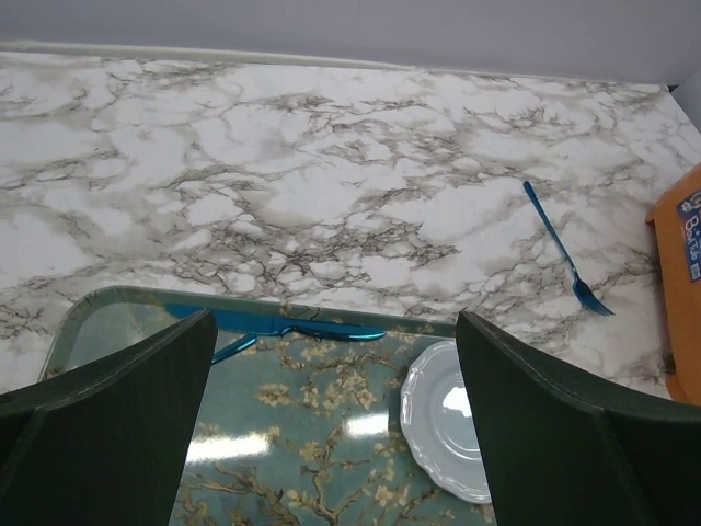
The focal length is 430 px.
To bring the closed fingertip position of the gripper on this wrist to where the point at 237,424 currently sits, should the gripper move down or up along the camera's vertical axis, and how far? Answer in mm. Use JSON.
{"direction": "down", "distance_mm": 118}

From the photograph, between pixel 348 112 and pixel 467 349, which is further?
pixel 348 112

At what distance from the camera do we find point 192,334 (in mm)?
130

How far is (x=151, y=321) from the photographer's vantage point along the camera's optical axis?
1.321 ft

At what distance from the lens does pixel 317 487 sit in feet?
1.195

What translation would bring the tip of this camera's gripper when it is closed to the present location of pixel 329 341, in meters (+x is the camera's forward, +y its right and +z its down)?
(0.279, -0.018, 0.054)

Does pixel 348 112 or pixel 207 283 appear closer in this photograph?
pixel 207 283

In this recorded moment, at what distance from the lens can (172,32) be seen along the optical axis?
580mm

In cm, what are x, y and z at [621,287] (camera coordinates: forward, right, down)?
(54.9, 34.6, 2.5)

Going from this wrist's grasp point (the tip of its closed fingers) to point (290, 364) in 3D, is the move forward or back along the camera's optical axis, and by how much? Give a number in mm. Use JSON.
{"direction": "forward", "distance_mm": 261}

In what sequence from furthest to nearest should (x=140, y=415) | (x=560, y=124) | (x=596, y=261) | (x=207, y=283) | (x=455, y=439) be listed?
1. (x=560, y=124)
2. (x=596, y=261)
3. (x=207, y=283)
4. (x=455, y=439)
5. (x=140, y=415)

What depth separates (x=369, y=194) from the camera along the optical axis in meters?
0.536

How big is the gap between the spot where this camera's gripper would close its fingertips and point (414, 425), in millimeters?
276

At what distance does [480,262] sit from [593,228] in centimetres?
19.6

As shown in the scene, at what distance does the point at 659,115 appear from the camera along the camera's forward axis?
0.760 metres

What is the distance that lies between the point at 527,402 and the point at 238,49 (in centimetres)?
65.9

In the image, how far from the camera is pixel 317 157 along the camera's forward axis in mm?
547

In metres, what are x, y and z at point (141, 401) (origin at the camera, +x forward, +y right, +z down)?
(0.099, -0.049, 0.031)

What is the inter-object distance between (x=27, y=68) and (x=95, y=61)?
75 mm

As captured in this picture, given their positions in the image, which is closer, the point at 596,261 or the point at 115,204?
the point at 115,204

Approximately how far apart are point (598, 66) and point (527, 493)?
2.881ft

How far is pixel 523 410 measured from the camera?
92 mm

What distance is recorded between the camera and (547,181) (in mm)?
615

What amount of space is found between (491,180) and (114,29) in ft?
1.789

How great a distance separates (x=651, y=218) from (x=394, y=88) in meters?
0.416

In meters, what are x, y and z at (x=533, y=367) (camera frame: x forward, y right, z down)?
(0.093, 0.039, 0.022)

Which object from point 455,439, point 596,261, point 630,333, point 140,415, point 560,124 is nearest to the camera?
point 140,415
